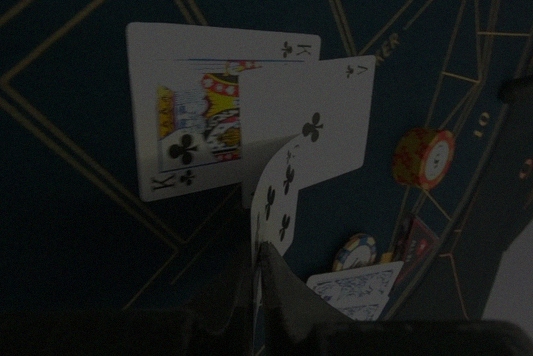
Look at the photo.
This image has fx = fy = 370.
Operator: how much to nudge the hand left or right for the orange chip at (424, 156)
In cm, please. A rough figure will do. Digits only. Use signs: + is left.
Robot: -10
